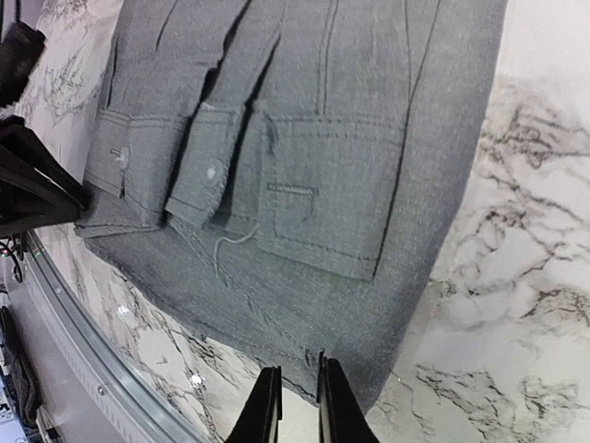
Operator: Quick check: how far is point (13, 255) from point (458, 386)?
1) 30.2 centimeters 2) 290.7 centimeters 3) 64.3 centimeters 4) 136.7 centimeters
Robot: 3)
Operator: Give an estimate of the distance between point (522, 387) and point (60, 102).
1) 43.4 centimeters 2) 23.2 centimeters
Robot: 1)
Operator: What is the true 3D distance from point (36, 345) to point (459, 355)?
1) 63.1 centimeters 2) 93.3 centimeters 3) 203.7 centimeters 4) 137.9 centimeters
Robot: 1)
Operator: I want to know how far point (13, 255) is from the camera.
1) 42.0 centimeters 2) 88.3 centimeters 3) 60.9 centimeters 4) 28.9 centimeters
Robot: 1)
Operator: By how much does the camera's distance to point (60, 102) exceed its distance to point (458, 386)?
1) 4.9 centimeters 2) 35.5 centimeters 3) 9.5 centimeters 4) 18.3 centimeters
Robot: 4)
